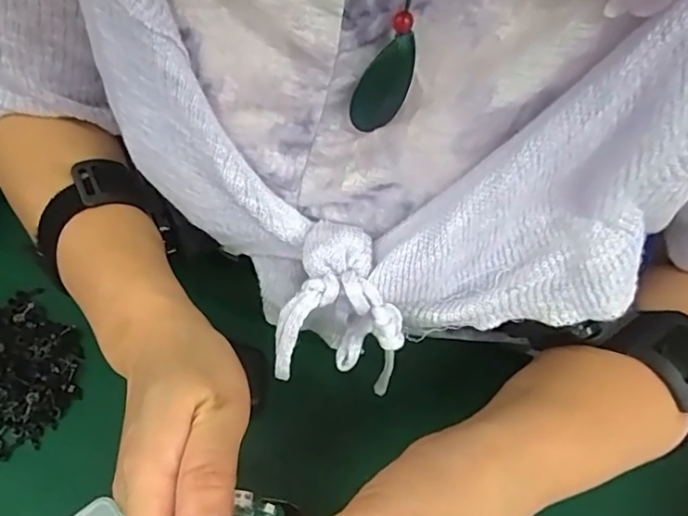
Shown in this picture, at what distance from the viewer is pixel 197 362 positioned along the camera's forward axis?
8.47 inches

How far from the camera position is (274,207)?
0.217 meters

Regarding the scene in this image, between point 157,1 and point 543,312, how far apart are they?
17.7 centimetres

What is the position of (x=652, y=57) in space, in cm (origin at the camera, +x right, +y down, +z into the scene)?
(7.7, -5.1, 16.2)

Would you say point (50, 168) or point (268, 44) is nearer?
point (268, 44)

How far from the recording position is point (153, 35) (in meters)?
0.194

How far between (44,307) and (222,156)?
21.2 cm

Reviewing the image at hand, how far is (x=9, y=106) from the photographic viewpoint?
0.291m

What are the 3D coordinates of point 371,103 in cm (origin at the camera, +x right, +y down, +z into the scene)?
(0.7, -5.1, 19.6)

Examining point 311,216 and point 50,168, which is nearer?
point 311,216

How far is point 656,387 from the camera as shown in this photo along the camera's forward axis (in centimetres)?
23.5

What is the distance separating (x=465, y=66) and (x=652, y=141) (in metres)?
0.058

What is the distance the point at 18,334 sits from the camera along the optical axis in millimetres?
319

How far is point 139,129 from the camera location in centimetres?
22.9

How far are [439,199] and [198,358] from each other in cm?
11.0

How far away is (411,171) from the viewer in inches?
7.95

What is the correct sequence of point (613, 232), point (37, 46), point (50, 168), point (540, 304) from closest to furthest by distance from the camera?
1. point (613, 232)
2. point (540, 304)
3. point (37, 46)
4. point (50, 168)

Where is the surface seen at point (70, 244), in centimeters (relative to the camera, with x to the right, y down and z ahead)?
(-14.1, -0.7, 27.2)

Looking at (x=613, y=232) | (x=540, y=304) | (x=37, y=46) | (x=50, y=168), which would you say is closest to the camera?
(x=613, y=232)

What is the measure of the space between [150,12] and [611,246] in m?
0.171

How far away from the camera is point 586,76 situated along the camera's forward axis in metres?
0.175
